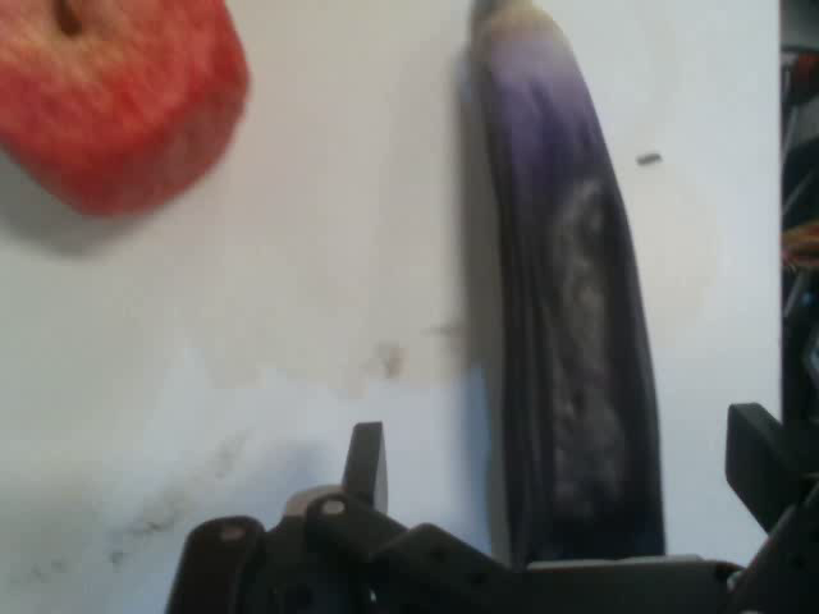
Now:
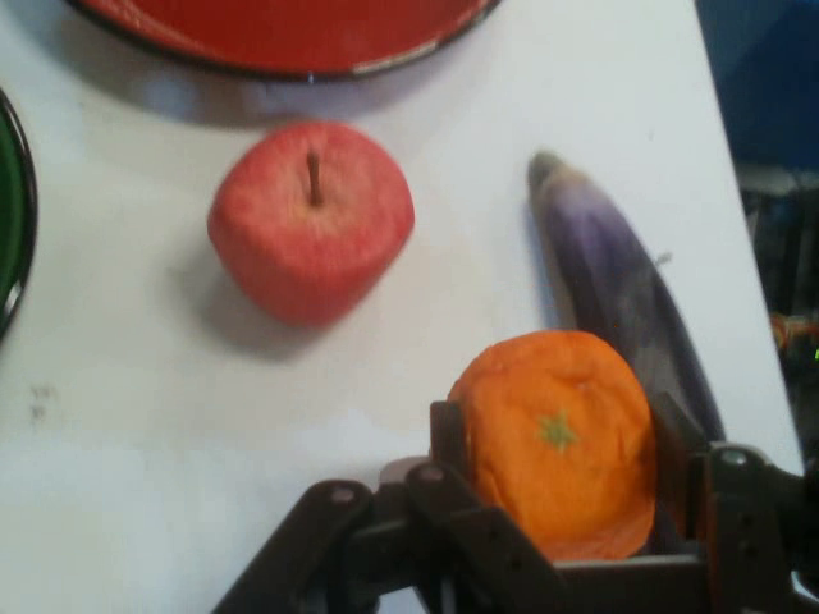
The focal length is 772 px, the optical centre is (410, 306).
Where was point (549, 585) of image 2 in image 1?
on the gripper
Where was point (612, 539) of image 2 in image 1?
out of view
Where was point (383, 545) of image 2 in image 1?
moved
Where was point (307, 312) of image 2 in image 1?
[68, 193]
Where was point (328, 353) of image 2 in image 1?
[141, 245]
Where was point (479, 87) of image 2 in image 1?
out of view
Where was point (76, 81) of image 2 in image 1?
out of view
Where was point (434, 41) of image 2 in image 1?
out of view
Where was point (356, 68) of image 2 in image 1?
out of view
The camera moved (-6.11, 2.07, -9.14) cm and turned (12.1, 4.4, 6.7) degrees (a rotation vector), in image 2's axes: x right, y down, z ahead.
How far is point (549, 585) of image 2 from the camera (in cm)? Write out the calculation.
In image 1: it moves with the camera, so can't triangulate
Depth: about 9.7 cm
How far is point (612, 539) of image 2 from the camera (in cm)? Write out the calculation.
In image 1: out of view, so can't triangulate
Depth: about 16.3 cm
